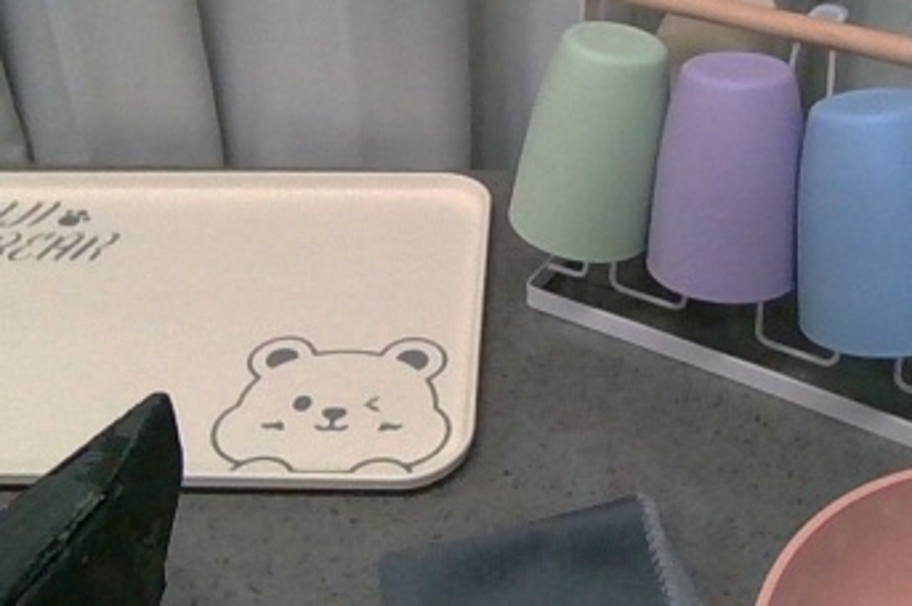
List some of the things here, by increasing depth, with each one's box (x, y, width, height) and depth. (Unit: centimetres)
- purple cup: [646, 50, 157, 253], 49.6 cm
- green cup: [508, 21, 159, 242], 52.3 cm

